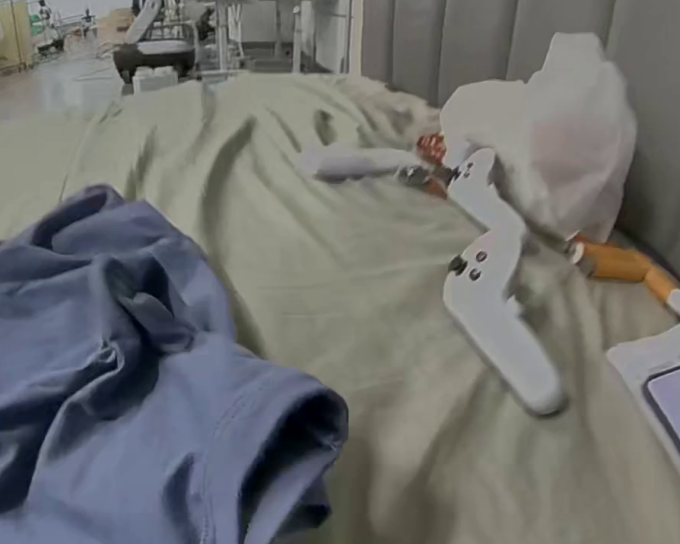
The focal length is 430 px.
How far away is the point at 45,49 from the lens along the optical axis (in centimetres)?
511.9

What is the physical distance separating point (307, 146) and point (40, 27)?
23.374 ft

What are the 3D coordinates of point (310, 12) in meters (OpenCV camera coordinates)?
(-0.162, -2.451, 3.676)

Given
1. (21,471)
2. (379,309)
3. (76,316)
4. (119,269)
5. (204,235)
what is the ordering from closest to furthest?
1. (21,471)
2. (76,316)
3. (119,269)
4. (379,309)
5. (204,235)

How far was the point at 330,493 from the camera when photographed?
6.85 inches

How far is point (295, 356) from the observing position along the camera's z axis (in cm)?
24.0

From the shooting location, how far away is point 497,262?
0.27 metres

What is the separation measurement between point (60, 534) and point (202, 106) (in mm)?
676

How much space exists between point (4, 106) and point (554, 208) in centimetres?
474.2

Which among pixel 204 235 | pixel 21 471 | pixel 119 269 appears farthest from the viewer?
pixel 204 235

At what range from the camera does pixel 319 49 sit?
3.75m

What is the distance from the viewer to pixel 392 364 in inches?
9.69

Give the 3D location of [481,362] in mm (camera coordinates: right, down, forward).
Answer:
(89, 52, 258)

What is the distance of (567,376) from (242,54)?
4.64 metres

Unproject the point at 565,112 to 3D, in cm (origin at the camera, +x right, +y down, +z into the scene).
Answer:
(20.7, -15.2, 35.6)

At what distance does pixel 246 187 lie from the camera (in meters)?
0.41

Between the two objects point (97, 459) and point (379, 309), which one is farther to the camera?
point (379, 309)

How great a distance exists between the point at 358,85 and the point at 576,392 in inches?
29.38

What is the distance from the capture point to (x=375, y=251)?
0.34 meters

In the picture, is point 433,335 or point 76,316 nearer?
point 76,316

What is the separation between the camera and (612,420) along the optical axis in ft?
0.76

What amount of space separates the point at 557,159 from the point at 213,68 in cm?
398.5

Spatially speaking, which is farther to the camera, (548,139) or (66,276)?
(548,139)
